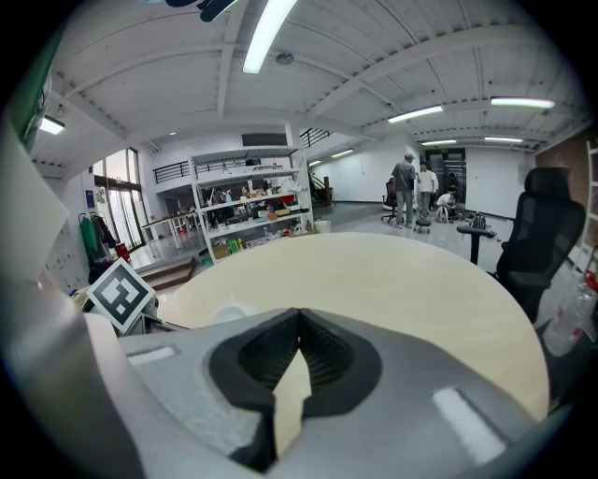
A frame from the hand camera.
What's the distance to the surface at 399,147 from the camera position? Roughly 3667 millimeters.
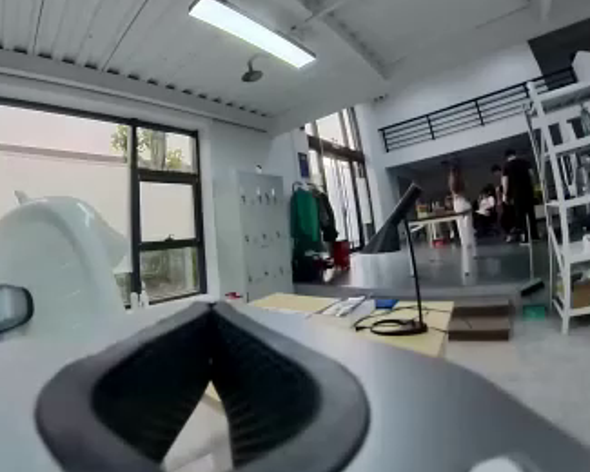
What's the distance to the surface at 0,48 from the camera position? Roughly 1048 millimeters.
